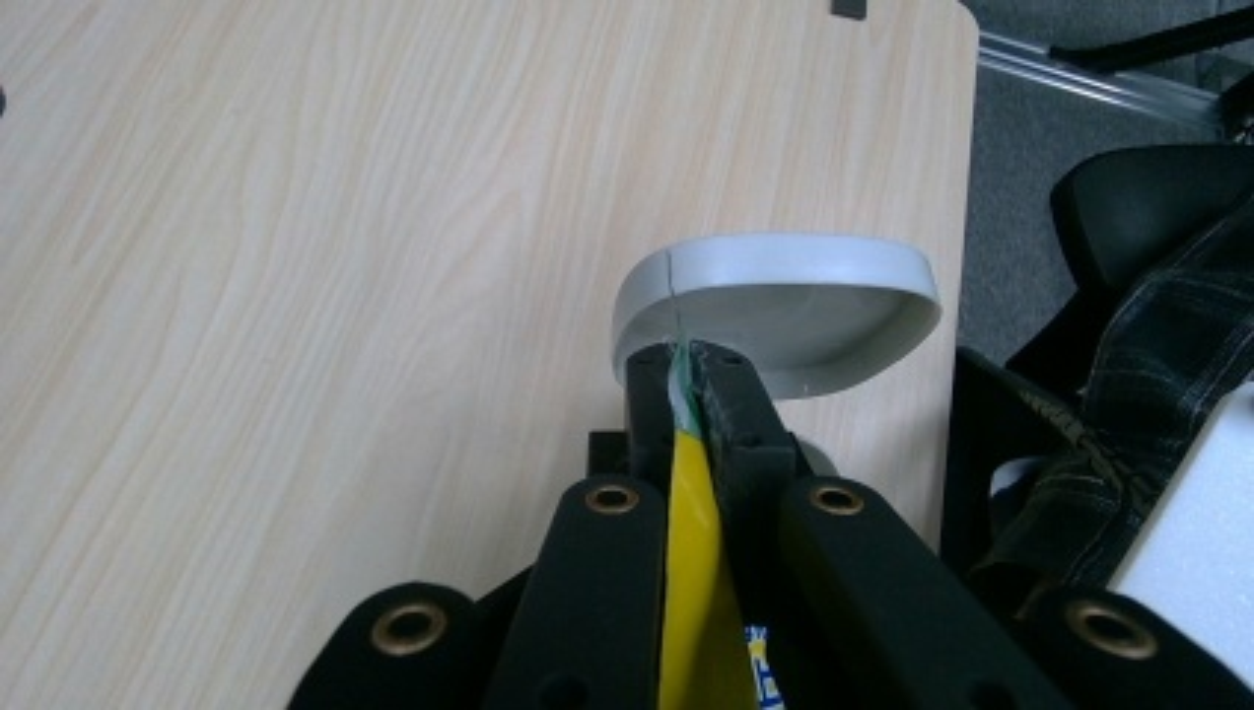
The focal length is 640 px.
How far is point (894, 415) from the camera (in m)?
0.31
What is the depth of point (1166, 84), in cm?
128.5
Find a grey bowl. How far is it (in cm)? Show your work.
Position in the image: (785, 303)
Edges: (613, 316), (939, 316)
Apparent size = 939 - 613 = 326 px
Physical size ≈ 7.3 cm
Depth = focal length * physical size / apparent size = 640 * 7.3 / 326 = 14.3 cm
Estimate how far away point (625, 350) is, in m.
0.16
